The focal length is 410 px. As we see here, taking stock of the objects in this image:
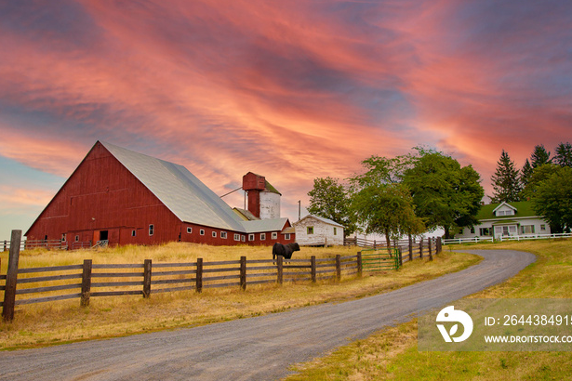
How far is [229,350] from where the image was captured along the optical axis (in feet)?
30.1

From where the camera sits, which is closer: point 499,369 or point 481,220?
point 499,369

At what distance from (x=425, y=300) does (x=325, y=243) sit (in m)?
42.0

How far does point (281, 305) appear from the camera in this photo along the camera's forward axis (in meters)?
16.7

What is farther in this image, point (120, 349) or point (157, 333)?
point (157, 333)

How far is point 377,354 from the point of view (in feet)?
28.9

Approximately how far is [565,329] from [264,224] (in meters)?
56.4

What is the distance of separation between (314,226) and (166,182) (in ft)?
69.9

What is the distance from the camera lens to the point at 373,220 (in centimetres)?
3923

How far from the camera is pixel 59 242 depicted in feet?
163

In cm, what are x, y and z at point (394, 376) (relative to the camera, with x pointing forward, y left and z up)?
(735, -191, -329)

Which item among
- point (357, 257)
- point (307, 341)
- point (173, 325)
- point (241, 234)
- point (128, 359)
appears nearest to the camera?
point (128, 359)

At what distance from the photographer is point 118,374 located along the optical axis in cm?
742

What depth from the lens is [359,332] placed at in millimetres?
11098

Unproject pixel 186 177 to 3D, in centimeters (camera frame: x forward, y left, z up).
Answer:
(6125, 1495, 186)

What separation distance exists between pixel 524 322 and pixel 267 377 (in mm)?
5383

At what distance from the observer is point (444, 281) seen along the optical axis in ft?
72.4

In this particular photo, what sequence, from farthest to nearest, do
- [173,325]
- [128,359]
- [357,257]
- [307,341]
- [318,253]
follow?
[318,253] > [357,257] > [173,325] > [307,341] > [128,359]

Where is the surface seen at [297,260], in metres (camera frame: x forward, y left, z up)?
(25.41, -0.67, -4.33)

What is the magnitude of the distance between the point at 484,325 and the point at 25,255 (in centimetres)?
3525

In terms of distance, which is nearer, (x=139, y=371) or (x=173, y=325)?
(x=139, y=371)

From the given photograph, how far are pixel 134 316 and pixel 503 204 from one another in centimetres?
7037

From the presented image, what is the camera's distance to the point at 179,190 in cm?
5317
